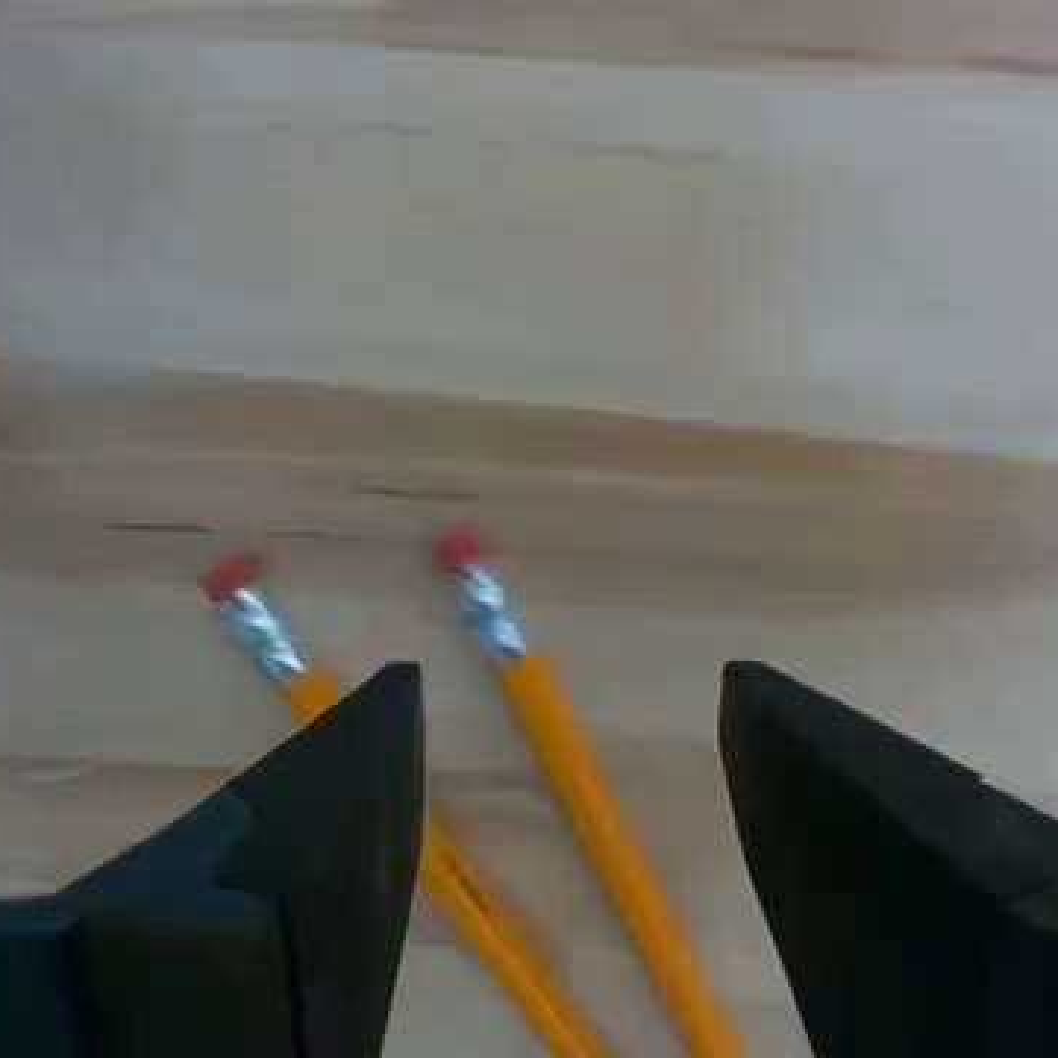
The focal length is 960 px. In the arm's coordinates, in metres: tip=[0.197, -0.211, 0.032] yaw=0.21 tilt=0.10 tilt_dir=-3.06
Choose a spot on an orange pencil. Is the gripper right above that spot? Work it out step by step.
Orange pencil: pixel (527, 677)
Going straight down, the gripper lands at: (579, 571)
Error right in the image ~ -0.007 m
Error up in the image ~ -0.015 m
Image right, in the arm's axes = (cos(yaw), sin(yaw)) = (cos(0.21), sin(0.21)) = (0.978, 0.208)
Image up, in the arm's axes = (-sin(yaw), cos(yaw)) = (-0.208, 0.978)
Move = error right * image right + error up * image up = -0.007 * (0.978, 0.208) + (-0.015) * (-0.208, 0.978) = (-0.004, -0.016) m
Target = tip + move = (0.197, -0.211) + (-0.004, -0.016) = (0.193, -0.227) m
Distance to move = sqrt((-0.004)**2 + (-0.016)**2) = 0.016 m
Lined up (within 0.02 m)? 0.016 < 0.02, so yes
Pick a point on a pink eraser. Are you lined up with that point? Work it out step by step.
Pink eraser: pixel (227, 577)
Going straight down, the gripper lands at: (579, 571)
Error right in the image ~ -0.056 m
Error up in the image ~ -0.002 m
Image right, in the arm's axes = (cos(yaw), sin(yaw)) = (cos(0.21), sin(0.21)) = (0.978, 0.208)
Image up, in the arm's axes = (-sin(yaw), cos(yaw)) = (-0.208, 0.978)
Move = error right * image right + error up * image up = -0.056 * (0.978, 0.208) + (-0.002) * (-0.208, 0.978) = (-0.054, -0.014) m
Target = tip + move = (0.197, -0.211) + (-0.054, -0.014) = (0.143, -0.225) m
Distance to move = sqrt((-0.054)**2 + (-0.014)**2) = 0.056 m
Lined up (within 0.02 m)? 0.056 >= 0.02, so no
